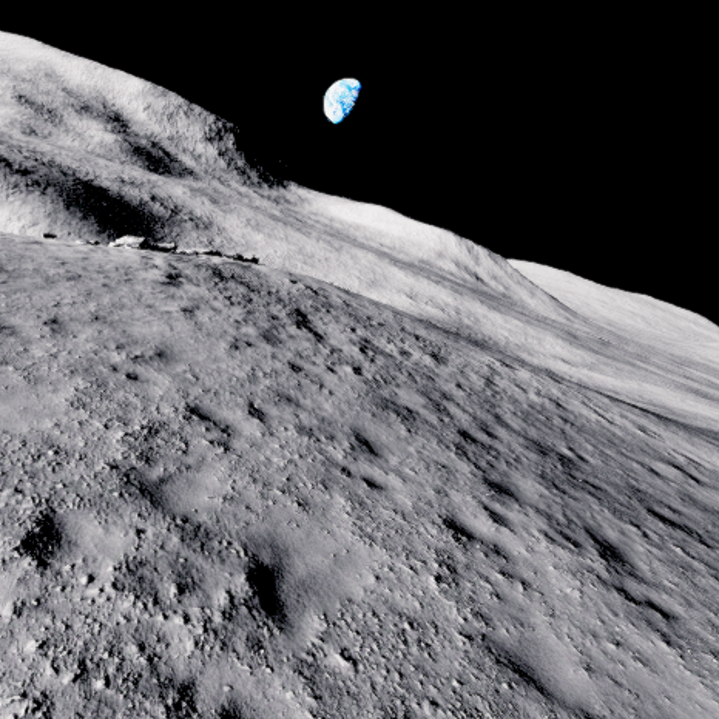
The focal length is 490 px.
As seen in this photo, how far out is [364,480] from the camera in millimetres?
7182

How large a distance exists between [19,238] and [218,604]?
15799 millimetres

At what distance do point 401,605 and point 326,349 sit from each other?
9.46 meters

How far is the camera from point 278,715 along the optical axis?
344 cm

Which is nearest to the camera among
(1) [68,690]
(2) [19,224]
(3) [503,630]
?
(1) [68,690]

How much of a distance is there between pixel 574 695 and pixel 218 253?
100.0 ft

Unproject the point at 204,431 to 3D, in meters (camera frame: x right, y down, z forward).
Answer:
(-2.17, 1.01, 6.97)

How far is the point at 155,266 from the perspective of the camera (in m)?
17.1

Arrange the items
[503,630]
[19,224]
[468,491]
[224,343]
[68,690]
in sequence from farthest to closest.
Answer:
[19,224]
[224,343]
[468,491]
[503,630]
[68,690]

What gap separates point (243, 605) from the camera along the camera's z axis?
4256 millimetres

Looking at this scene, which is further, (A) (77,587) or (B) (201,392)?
(B) (201,392)

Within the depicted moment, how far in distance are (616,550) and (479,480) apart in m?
2.31

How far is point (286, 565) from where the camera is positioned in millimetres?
4914

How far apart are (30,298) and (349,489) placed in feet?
24.9

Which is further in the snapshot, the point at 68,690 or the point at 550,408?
the point at 550,408

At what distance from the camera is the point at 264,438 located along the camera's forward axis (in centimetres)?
737

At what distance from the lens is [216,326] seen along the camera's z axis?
12353 mm

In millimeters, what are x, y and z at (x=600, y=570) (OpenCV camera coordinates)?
(3428, 2985, 7009)

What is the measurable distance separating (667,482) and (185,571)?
12.7 metres

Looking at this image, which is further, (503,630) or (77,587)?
(503,630)

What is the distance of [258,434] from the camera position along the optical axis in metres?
7.44

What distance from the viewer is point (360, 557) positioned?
5.43 metres

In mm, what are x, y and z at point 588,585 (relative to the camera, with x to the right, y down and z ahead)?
(3012, 2966, 6492)
